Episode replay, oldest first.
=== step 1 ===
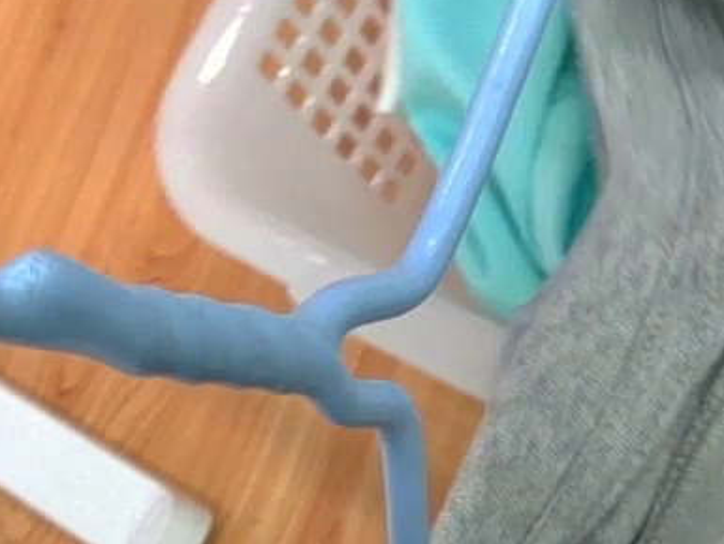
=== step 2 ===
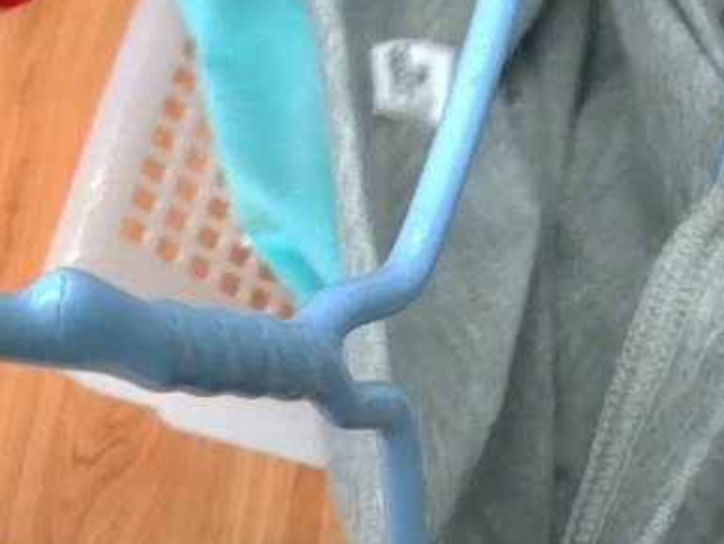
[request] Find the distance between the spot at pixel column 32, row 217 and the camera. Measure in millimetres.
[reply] 549 millimeters
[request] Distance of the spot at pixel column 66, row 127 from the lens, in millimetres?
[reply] 562 millimeters
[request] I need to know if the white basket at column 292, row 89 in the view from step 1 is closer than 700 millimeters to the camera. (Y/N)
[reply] Y
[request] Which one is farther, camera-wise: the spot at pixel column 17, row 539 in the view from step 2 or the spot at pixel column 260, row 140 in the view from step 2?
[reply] the spot at pixel column 17, row 539 in the view from step 2
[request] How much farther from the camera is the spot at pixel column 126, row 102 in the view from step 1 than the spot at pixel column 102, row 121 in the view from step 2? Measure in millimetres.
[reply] 86 millimeters
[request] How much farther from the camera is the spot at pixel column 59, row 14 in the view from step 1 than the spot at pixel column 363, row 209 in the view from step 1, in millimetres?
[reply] 114 millimeters
